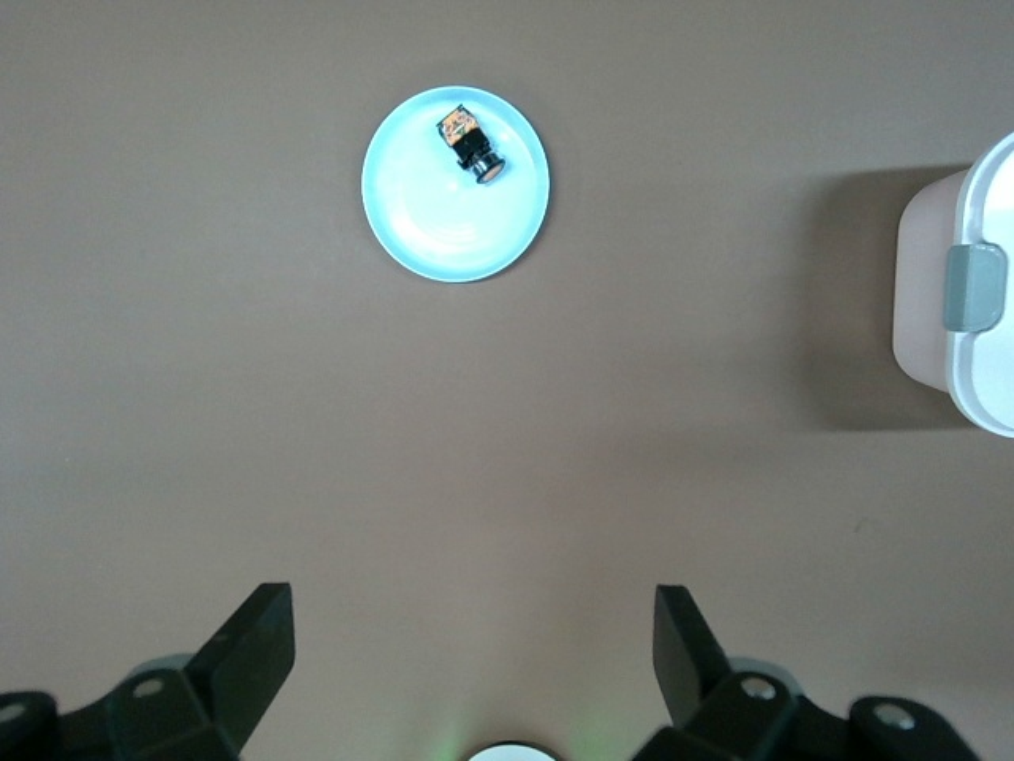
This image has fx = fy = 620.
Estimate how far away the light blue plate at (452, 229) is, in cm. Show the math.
Physical span ≈ 18.4 cm
Edges: (455, 87), (455, 281)
Span in pixels = 281 - 87 = 194 px
Distance = focal length × physical span / span in pixels = 620 × 18.4 / 194 = 58.8 cm
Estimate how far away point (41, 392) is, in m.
0.682
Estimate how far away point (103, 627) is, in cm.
72.7
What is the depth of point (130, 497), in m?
0.697
